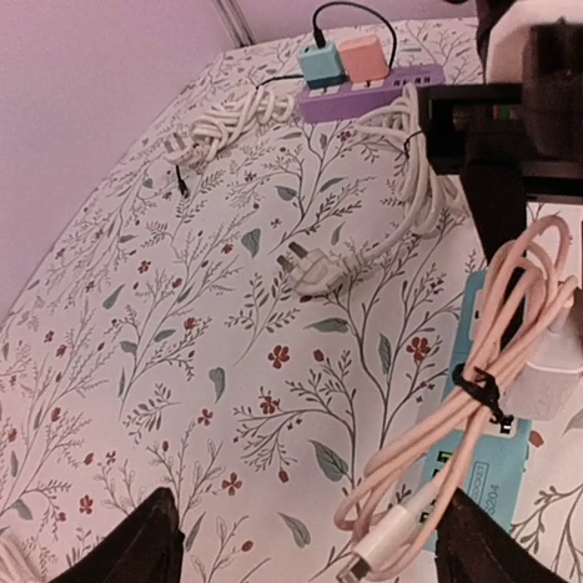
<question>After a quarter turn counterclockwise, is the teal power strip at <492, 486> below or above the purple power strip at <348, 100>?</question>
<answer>Above.</answer>
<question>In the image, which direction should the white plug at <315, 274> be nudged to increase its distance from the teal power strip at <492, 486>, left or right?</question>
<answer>Left.</answer>
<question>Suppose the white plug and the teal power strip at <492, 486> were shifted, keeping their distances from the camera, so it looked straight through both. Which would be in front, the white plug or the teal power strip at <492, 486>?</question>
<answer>The teal power strip.</answer>
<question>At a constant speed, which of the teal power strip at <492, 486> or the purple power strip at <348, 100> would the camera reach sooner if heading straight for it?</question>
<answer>The teal power strip.</answer>
